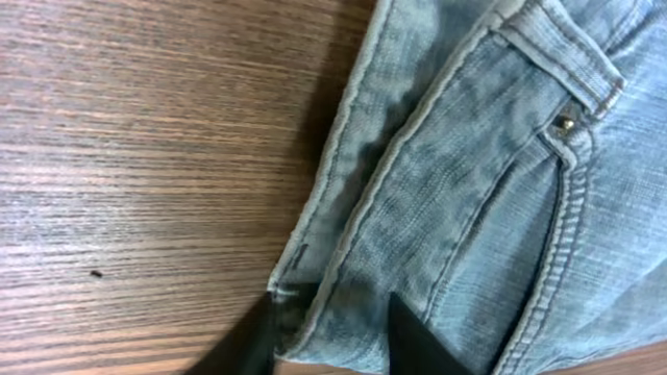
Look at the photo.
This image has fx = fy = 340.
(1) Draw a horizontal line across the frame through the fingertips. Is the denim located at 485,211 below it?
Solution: no
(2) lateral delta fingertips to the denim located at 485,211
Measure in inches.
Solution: right 2 in
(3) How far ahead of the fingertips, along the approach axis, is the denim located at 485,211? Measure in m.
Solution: approx. 0.03 m
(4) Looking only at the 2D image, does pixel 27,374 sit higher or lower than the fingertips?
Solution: lower
